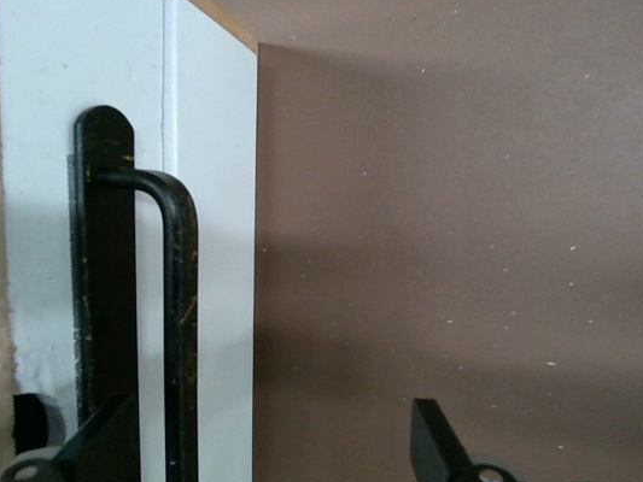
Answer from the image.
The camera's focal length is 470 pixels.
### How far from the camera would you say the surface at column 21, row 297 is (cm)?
Roughly 12.7 centimeters.

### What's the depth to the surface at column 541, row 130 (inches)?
I'd say 10.8 inches.

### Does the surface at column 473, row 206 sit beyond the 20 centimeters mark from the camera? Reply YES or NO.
YES.

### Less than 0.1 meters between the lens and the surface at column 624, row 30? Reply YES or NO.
NO.

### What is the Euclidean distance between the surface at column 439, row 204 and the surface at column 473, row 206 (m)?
I get 0.020 meters.

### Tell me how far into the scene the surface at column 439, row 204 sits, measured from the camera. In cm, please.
Depth: 29.0 centimeters.

